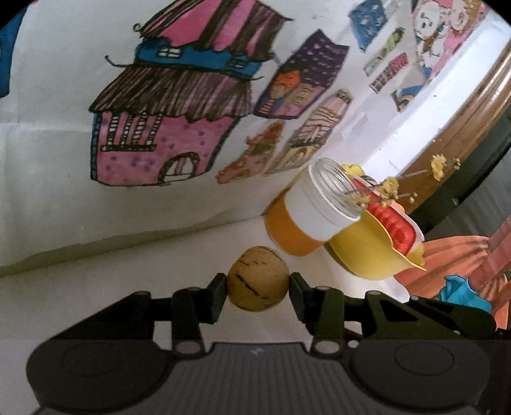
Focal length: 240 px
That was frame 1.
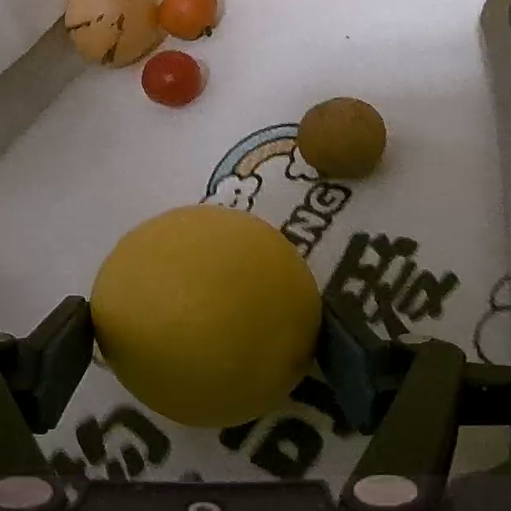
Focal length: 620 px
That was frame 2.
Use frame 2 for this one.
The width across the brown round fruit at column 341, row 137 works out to 3.0 cm.
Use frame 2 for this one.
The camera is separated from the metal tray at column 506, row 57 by 19.5 cm.
